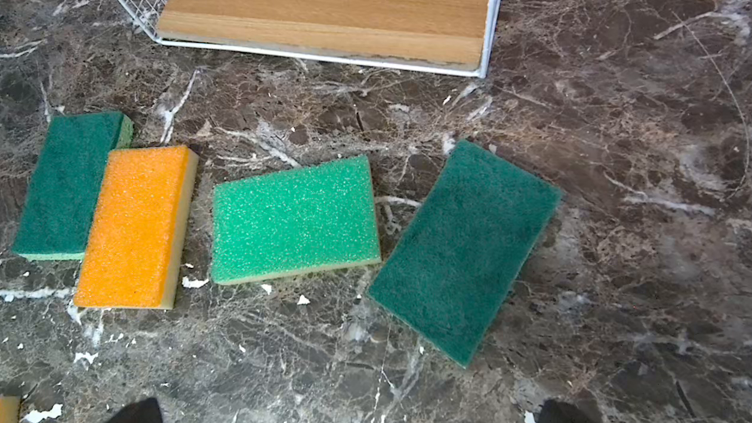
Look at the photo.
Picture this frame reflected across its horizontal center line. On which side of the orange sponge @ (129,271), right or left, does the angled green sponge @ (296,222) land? right
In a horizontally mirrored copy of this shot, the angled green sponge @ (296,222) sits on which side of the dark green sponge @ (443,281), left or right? right
